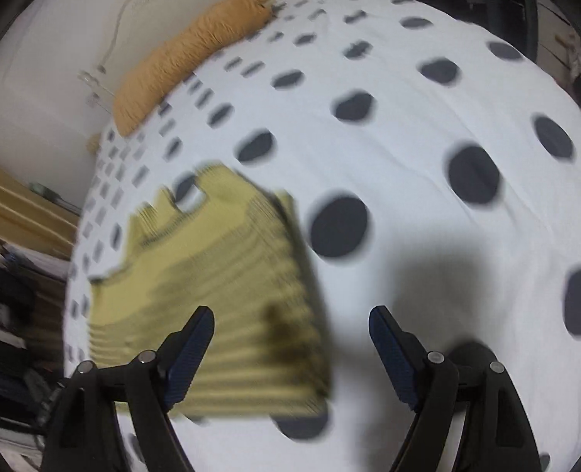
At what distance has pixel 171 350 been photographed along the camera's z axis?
0.074 m

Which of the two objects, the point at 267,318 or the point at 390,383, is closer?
the point at 390,383

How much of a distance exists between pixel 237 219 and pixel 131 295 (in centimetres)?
26.0

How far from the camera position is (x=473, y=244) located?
0.483 ft

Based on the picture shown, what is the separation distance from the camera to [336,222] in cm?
21.4

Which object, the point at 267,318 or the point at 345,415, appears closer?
the point at 345,415

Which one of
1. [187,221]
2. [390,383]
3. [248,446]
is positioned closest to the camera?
[390,383]

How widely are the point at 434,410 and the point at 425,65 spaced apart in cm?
36.4

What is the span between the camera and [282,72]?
1.226ft

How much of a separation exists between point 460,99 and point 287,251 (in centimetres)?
26.1

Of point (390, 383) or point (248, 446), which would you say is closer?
point (390, 383)

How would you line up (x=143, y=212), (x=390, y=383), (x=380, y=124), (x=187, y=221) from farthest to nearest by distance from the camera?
(x=143, y=212), (x=187, y=221), (x=380, y=124), (x=390, y=383)

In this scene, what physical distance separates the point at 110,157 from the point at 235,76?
0.874 meters

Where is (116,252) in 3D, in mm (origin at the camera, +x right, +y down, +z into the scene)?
(-407, 35, 446)

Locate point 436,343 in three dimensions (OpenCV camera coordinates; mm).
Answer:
(107, 77, 136)

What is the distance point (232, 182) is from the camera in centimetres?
27.5

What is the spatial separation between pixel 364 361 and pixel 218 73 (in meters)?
0.733

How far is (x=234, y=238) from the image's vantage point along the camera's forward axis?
0.252m

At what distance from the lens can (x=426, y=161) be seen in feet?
0.625

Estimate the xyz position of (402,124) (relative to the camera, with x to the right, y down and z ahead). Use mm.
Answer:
(121, -122, 217)

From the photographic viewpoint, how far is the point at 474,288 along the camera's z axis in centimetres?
13.6

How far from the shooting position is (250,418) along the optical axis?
18.2 cm

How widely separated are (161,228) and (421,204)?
36.6 centimetres
